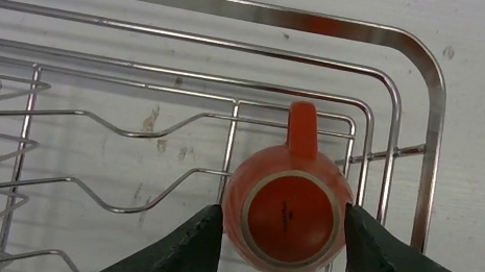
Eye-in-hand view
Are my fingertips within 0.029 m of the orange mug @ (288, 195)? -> yes
